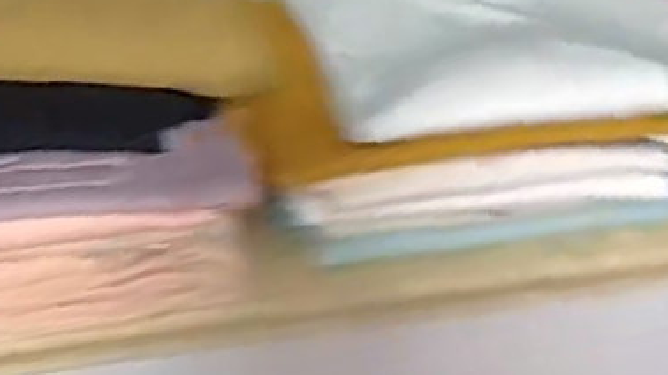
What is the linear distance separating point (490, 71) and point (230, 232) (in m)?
0.165

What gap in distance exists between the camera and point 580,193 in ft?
2.005

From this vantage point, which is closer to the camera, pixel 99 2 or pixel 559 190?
pixel 99 2

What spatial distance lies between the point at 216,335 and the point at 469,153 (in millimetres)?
172

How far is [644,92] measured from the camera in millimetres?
574

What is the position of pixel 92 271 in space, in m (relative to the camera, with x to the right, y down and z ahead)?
(-0.130, 0.046, 0.549)

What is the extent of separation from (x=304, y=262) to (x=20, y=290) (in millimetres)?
163

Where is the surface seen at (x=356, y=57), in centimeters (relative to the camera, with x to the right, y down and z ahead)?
(1.2, -7.4, 59.2)

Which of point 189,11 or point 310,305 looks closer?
point 189,11

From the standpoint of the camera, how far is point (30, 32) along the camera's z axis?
49.3 cm

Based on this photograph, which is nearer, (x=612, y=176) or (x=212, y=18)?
(x=212, y=18)

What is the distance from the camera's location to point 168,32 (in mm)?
514

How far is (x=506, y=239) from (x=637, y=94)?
4.24 inches

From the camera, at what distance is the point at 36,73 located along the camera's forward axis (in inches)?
18.65

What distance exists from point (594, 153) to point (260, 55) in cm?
20.1

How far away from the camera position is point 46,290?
55.3 cm

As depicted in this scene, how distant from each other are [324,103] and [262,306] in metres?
0.120

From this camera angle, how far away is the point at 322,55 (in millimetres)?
600

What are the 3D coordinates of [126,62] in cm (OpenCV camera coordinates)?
(-10.1, -6.1, 49.5)

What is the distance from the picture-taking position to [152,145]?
0.535 metres

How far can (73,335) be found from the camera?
1.868ft
